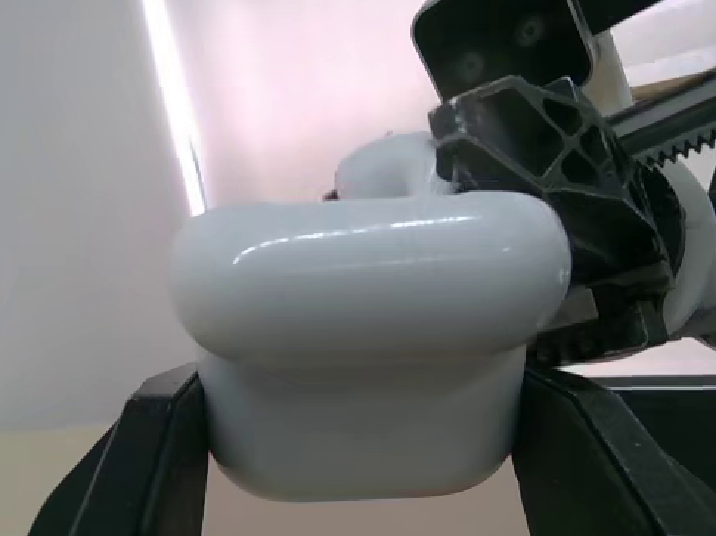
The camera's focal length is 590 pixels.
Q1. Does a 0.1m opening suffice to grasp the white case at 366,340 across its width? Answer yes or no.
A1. Yes

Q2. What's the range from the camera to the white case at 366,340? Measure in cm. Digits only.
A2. 7.1

